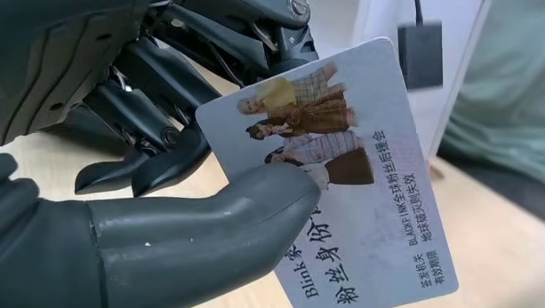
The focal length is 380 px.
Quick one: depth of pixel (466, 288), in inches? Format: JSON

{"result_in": 13.7}

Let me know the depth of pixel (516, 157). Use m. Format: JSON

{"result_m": 0.683}

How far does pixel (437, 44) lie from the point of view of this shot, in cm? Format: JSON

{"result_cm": 40.7}

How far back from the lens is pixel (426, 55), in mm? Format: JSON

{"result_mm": 405}

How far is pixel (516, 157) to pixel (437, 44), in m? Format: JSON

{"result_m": 0.404}

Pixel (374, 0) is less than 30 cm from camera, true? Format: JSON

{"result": false}

